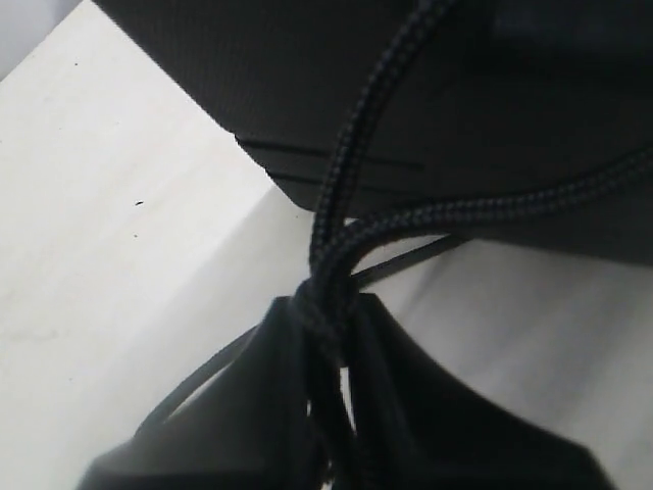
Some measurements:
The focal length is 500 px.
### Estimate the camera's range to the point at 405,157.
6.5 inches.

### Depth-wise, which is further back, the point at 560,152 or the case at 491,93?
The point at 560,152.

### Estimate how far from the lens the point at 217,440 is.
2.4 inches.

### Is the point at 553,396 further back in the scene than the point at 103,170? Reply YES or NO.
NO.

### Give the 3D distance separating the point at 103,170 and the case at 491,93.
10.9 inches.

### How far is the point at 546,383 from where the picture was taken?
9.4 inches.

